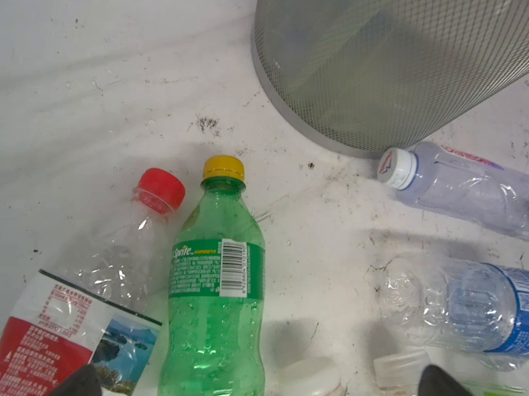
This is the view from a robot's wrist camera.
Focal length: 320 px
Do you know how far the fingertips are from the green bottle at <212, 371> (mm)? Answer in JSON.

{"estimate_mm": 90}

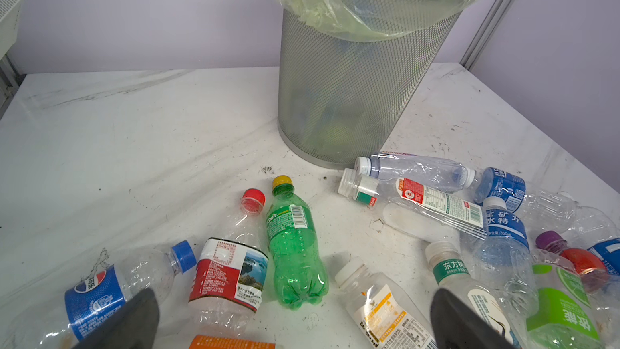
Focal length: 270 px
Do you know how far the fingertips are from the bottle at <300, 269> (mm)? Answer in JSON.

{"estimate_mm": 215}

